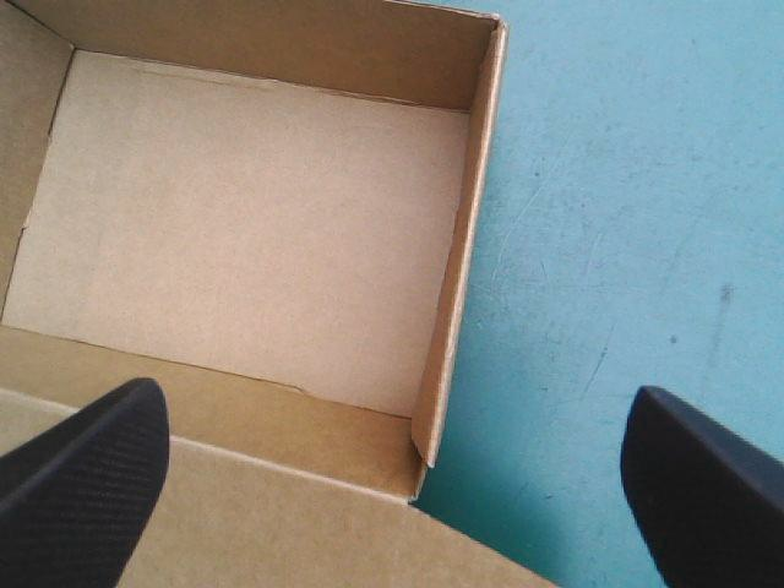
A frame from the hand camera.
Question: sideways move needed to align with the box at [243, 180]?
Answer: left 9.1 centimeters

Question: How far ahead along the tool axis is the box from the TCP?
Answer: 25.8 centimeters

